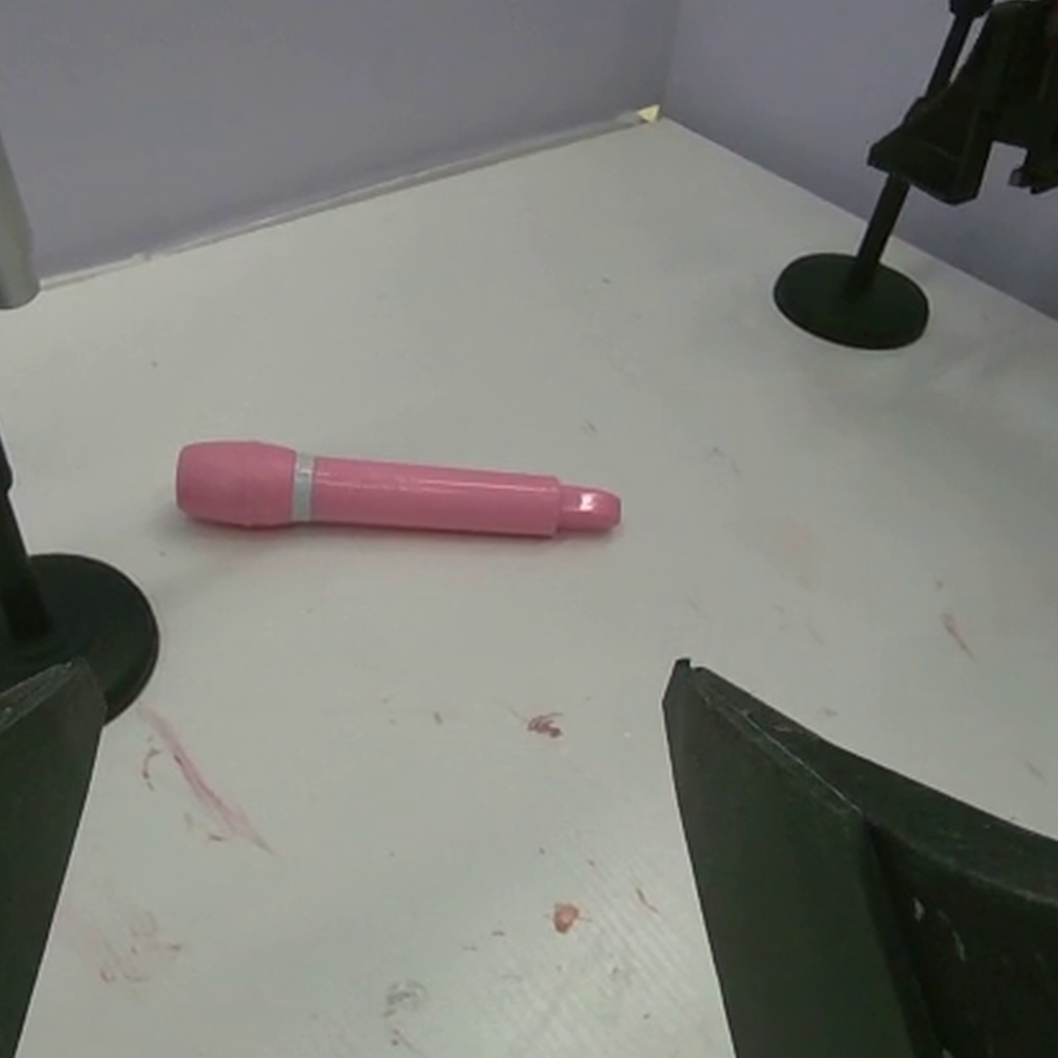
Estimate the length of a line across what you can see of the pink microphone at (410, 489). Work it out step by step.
True span ≈ 23.3 cm
Opposite edges: (177, 483), (616, 496)
Span in the image = √((616 − 177)² + (496 − 483)²) = 439 px
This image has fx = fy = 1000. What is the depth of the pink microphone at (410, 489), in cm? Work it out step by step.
Depth = focal length × true span / span in the image = 1000 × 23.3 / 439 = 53.1 cm
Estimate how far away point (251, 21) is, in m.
0.687
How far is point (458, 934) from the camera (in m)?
0.393
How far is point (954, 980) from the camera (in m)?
0.070
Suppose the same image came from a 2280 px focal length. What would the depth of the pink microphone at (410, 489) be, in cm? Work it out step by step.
Depth = focal length × true span / span in the image = 2280 × 23.3 / 439 = 121.0 cm
